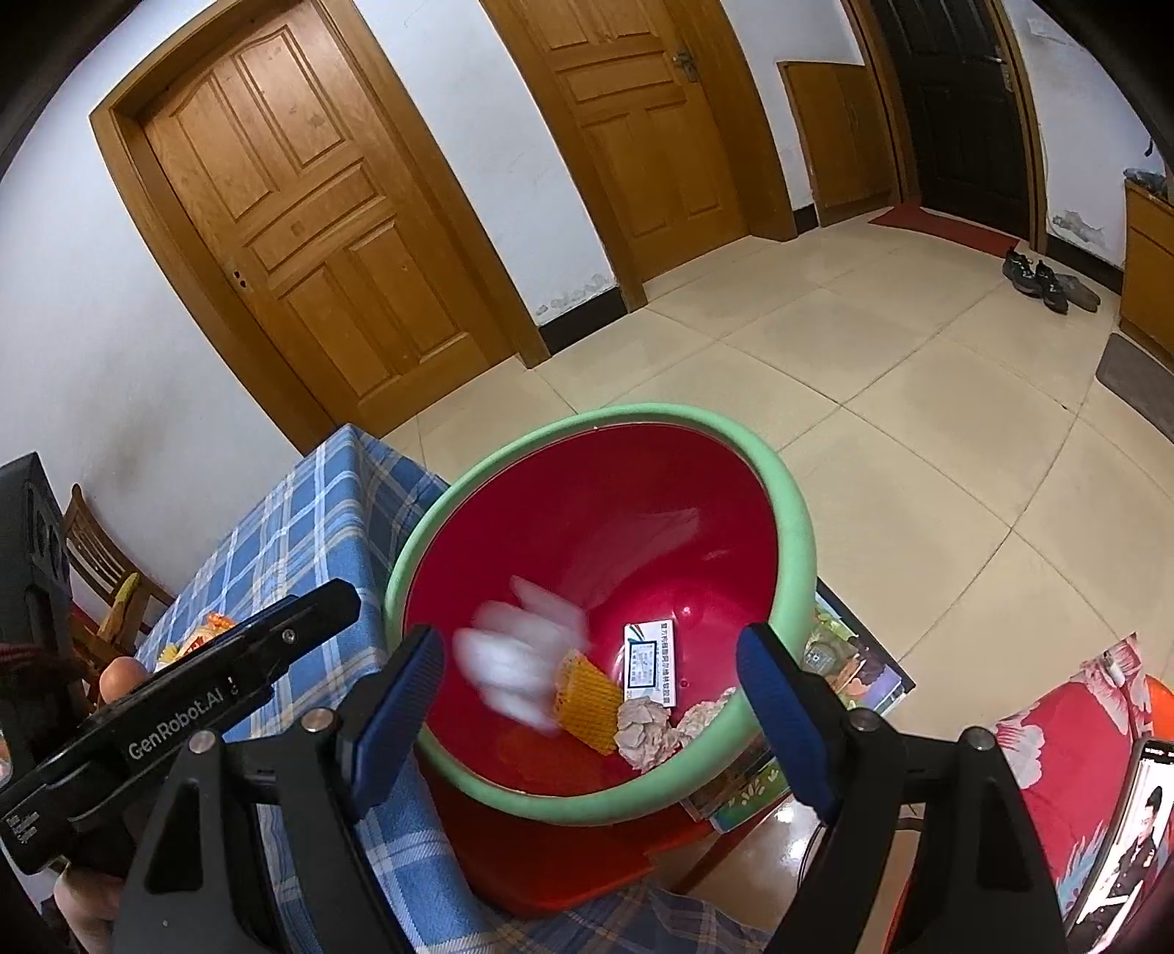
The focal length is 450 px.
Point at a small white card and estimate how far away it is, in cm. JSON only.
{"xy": [649, 663], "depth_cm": 40.7}
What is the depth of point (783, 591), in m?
0.158
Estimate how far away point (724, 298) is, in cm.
145.9
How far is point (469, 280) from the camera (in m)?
1.510
